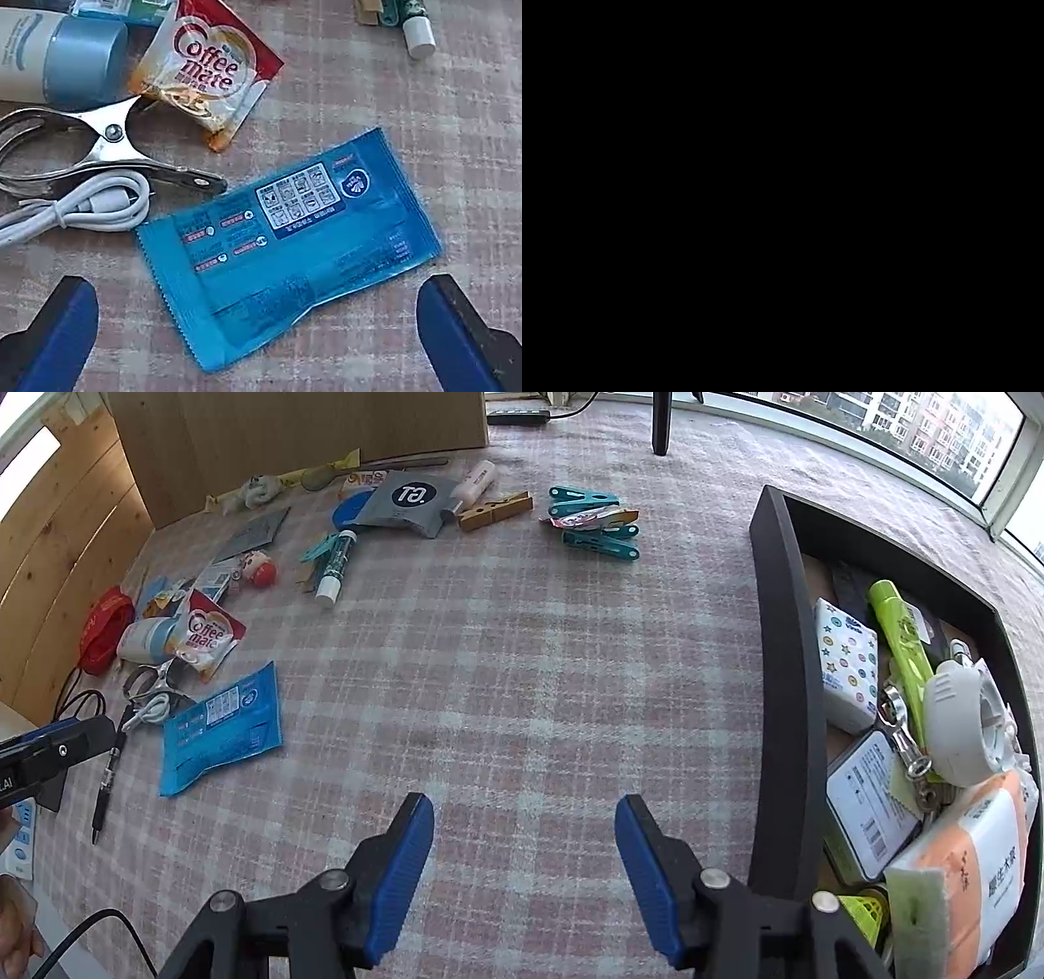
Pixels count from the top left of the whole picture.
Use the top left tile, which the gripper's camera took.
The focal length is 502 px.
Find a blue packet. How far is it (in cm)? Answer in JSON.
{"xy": [286, 235], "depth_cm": 21.1}
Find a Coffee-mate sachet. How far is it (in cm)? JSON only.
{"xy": [206, 74], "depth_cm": 22.4}
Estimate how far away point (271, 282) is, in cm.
20.1
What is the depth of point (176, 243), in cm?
20.3
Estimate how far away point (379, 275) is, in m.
0.208
